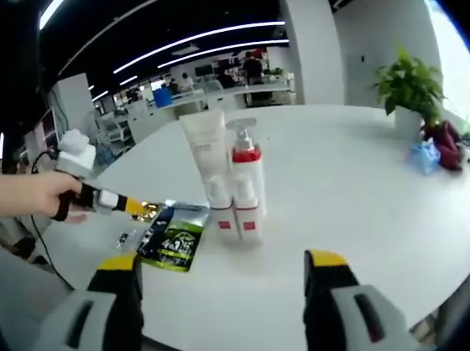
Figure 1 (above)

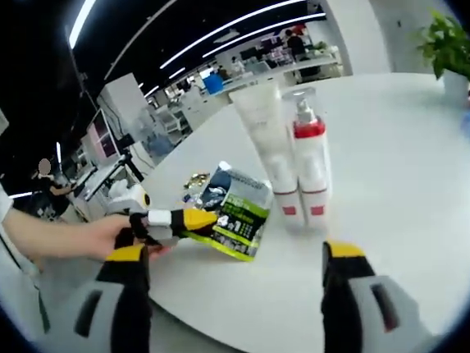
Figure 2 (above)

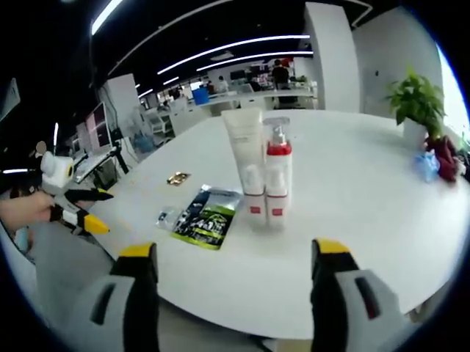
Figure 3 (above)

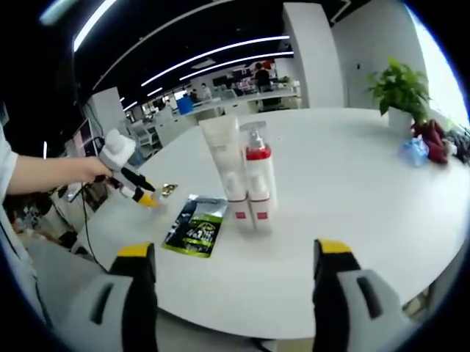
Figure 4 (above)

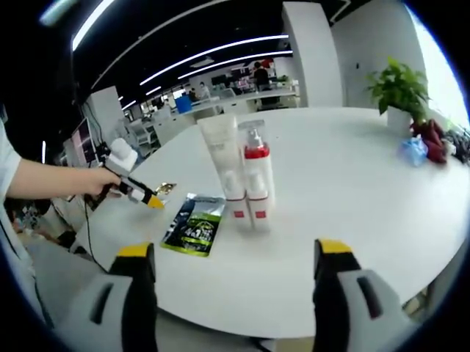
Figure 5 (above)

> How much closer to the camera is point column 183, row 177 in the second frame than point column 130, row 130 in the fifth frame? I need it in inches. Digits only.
102.4
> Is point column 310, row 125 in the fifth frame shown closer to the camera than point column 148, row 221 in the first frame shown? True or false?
False.
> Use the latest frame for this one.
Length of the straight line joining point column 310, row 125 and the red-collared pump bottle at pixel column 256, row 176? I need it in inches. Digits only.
23.0
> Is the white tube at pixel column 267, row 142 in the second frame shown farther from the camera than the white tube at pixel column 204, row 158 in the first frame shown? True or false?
False.
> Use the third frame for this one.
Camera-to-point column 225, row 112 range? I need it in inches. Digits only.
8.4
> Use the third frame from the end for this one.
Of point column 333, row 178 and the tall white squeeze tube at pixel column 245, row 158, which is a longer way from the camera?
point column 333, row 178
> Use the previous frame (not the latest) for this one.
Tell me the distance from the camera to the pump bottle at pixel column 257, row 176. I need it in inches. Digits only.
7.7
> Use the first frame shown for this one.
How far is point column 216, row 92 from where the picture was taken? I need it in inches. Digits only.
113.3
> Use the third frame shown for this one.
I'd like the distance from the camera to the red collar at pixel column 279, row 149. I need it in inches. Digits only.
8.3
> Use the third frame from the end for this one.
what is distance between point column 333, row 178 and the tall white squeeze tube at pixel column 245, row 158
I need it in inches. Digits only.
9.3
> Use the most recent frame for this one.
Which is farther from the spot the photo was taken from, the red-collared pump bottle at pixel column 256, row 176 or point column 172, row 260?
point column 172, row 260
